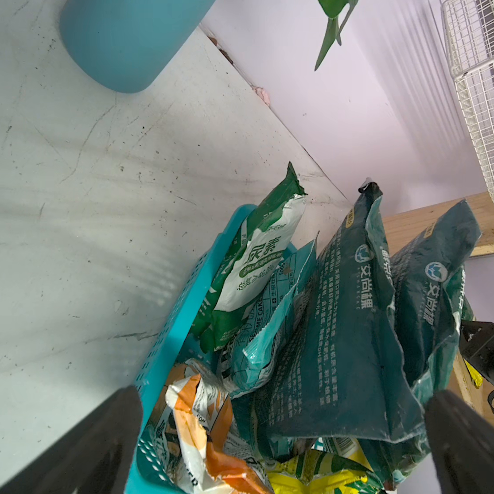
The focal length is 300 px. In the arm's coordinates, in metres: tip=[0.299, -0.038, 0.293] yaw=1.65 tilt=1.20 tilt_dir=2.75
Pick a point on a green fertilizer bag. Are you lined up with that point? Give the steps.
Green fertilizer bag: pixel (282, 208)
Going straight down, the gripper lands at: (44, 412)
Error right in the picture ≈ 0.068 m
Error up in the picture ≈ 0.136 m
Picture right, in the arm's axes = (cos(yaw), sin(yaw)) = (cos(1.65), sin(1.65)) = (-0.079, 0.997)
Picture up, in the arm's axes = (-sin(yaw), cos(yaw)) = (-0.997, -0.079)
Move = error right × picture right + error up × picture up = 0.068 × (-0.079, 0.997) + 0.136 × (-0.997, -0.079) = (-0.141, 0.057) m
New position = tip + move = (0.299, -0.038) + (-0.141, 0.057) = (0.158, 0.019) m
Distance to move = √((-0.141)² + 0.057²) = 0.152 m
Lined up (within 0.02 m)? 0.152 ≥ 0.02, so no
